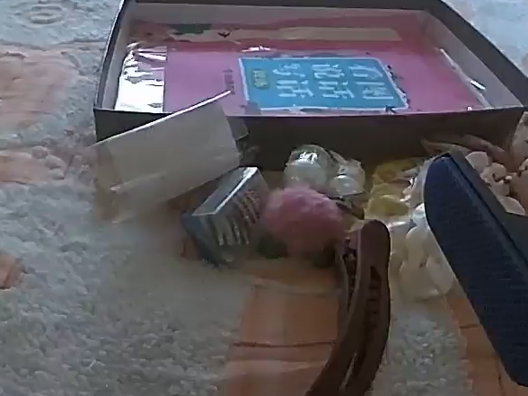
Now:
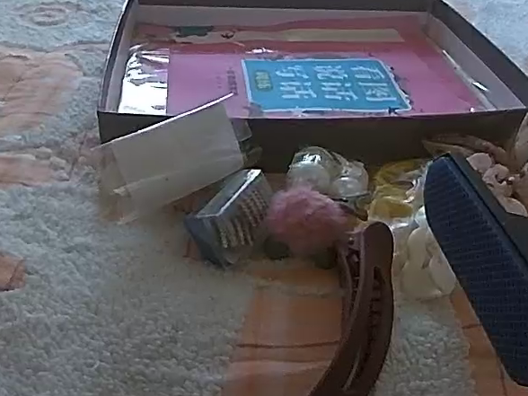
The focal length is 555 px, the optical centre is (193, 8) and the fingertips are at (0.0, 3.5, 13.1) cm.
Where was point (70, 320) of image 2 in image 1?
[66, 319]
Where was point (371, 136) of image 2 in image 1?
[368, 135]
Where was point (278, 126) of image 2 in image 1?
[275, 124]
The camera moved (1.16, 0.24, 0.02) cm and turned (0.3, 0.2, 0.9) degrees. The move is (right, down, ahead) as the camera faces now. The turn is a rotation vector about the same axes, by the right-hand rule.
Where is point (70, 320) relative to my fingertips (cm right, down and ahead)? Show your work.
Match in image 1: (66, 319)
Lens distortion: too large to triangulate
Depth by eye: about 20.4 cm
Right of the camera: about -5.2 cm
Down from the camera: about 13.2 cm
From the fingertips = (right, down, depth) - fingertips = (-5.2, 13.2, 20.4) - (0.0, 3.5, 13.1) = (-5.2, 9.7, 7.3) cm
Between the fingers? no
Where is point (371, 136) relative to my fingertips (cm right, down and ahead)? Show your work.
Match in image 1: (368, 135)
Lens distortion: too large to triangulate
Depth by eye: about 30.8 cm
Right of the camera: about 10.4 cm
Down from the camera: about 7.6 cm
From the fingertips = (right, down, depth) - fingertips = (10.4, 7.6, 30.8) - (0.0, 3.5, 13.1) = (10.4, 4.1, 17.7) cm
Between the fingers? no
